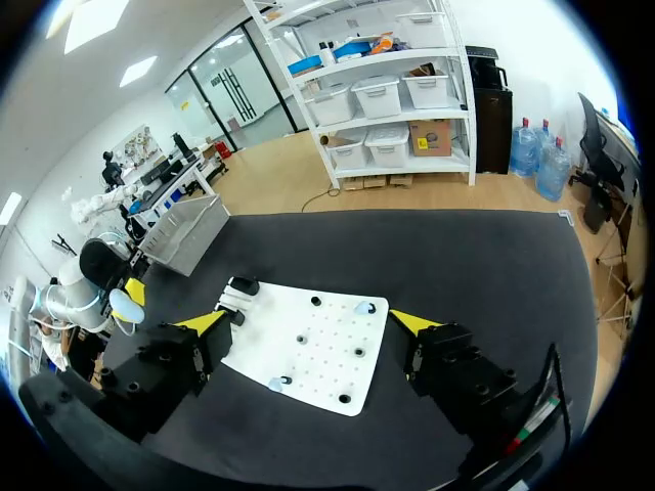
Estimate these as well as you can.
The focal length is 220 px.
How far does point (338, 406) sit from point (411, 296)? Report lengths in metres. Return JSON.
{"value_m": 0.17}
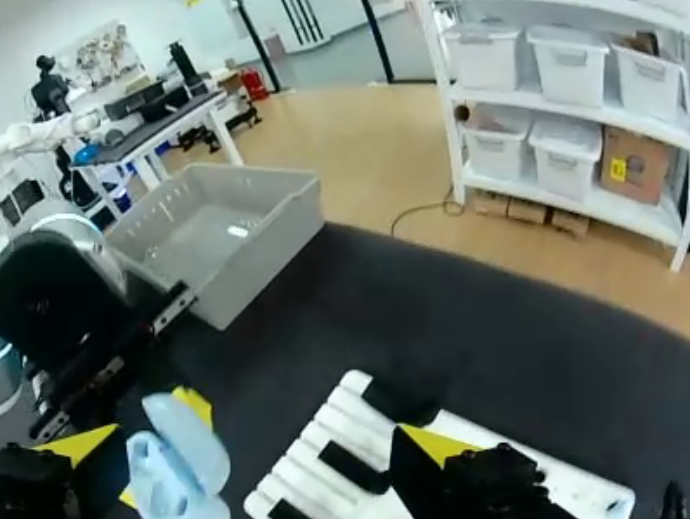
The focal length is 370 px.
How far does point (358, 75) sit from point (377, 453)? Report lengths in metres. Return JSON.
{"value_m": 3.88}
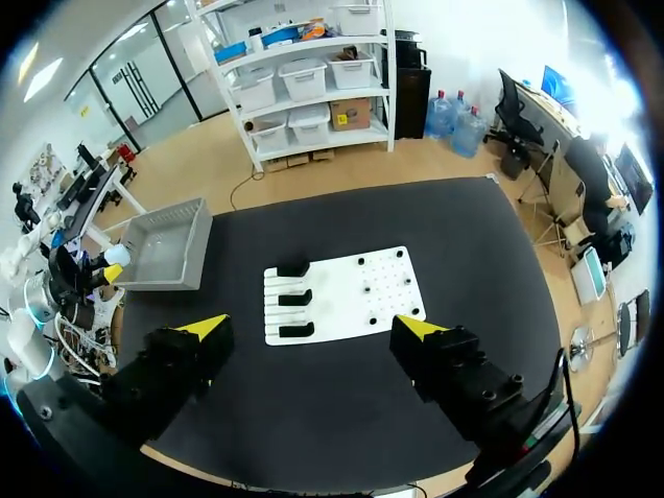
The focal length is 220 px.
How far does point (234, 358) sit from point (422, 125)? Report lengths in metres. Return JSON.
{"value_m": 2.11}
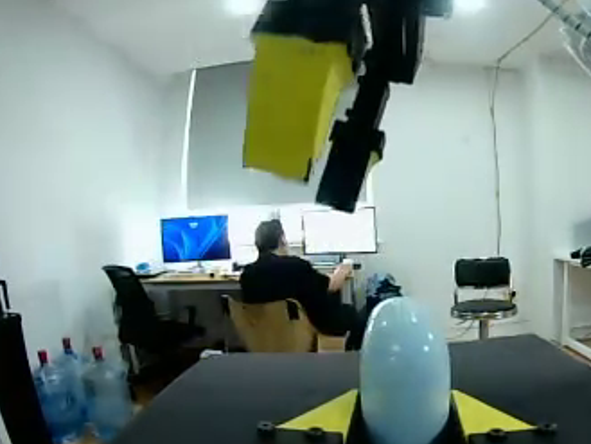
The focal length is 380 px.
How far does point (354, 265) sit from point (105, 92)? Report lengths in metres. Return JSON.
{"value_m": 2.26}
